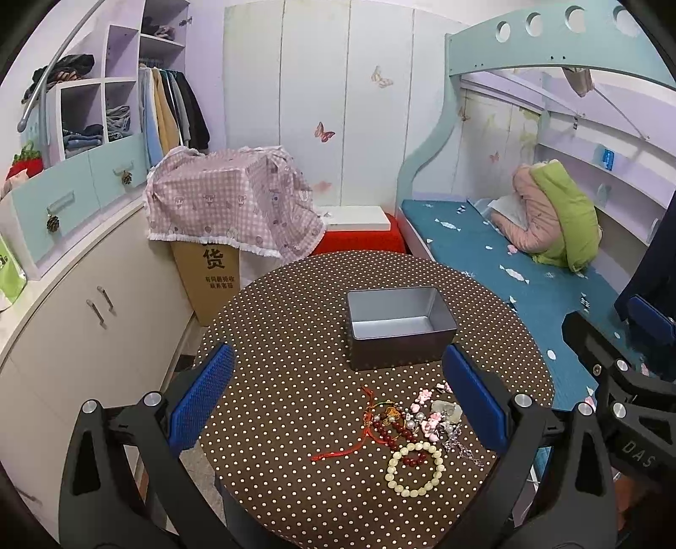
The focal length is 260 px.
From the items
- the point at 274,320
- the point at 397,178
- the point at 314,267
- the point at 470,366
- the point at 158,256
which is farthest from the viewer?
the point at 397,178

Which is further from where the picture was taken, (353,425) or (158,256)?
(158,256)

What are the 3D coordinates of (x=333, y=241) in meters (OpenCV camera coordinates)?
(-0.022, -0.173, 1.457)

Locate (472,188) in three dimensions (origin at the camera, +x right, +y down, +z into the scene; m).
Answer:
(0.973, -0.608, 1.632)

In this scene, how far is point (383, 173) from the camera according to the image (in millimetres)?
1591

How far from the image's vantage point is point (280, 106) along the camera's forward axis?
1299 millimetres

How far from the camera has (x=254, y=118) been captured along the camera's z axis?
1.322m

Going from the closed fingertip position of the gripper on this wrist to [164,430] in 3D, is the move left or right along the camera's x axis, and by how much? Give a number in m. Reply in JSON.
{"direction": "left", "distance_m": 0.051}

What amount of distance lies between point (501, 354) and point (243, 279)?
101.6 cm

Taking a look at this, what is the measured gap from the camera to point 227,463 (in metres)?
0.214

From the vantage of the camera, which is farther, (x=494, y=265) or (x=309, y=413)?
(x=494, y=265)

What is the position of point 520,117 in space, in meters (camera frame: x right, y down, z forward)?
(1.339, -1.131, 1.287)

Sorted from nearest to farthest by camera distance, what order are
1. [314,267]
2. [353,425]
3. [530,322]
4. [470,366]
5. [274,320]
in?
[470,366] < [353,425] < [274,320] < [314,267] < [530,322]

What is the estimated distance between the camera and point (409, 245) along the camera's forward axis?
58.40 inches

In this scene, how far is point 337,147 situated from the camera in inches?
58.31

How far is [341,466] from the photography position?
22.5cm

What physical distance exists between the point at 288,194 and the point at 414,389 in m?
1.203

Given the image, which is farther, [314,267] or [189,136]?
[189,136]

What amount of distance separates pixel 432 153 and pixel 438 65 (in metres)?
0.626

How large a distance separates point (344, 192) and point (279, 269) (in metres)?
1.243

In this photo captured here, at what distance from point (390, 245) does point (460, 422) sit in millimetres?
1293

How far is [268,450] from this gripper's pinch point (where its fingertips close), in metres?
0.215

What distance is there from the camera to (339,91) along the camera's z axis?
1270 millimetres

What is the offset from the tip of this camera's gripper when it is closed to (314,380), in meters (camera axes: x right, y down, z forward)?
(-0.032, 0.110, 0.194)

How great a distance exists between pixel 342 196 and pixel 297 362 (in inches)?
57.82

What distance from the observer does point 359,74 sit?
1207mm

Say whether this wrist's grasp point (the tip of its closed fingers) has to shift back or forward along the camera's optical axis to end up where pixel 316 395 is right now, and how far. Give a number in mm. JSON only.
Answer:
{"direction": "forward", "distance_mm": 173}
